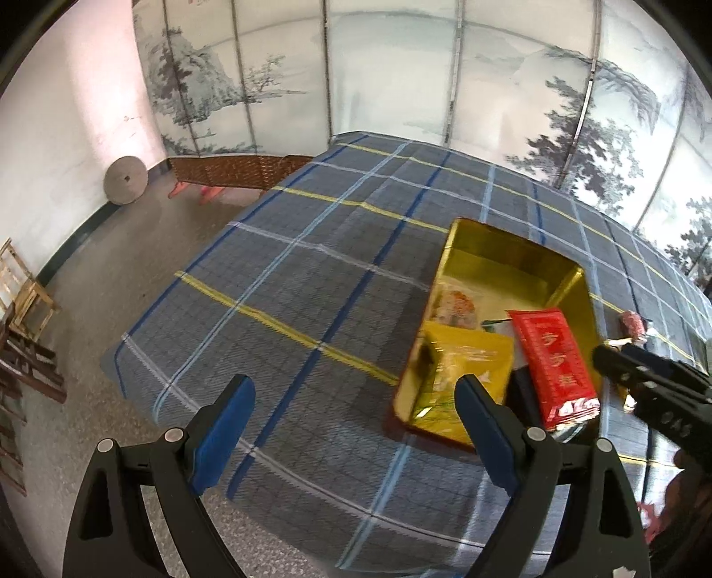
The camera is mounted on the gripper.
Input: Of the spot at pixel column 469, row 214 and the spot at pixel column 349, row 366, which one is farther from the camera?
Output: the spot at pixel column 469, row 214
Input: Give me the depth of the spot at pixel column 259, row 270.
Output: approximately 29.9 centimeters
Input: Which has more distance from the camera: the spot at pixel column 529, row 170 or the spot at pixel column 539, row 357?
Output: the spot at pixel column 529, row 170
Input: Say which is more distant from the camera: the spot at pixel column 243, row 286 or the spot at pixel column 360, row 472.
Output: the spot at pixel column 243, row 286
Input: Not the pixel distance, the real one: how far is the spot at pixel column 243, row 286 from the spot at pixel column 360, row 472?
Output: approximately 21.9 centimeters
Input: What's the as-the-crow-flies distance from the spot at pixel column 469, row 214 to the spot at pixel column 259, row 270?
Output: approximately 30.5 centimeters
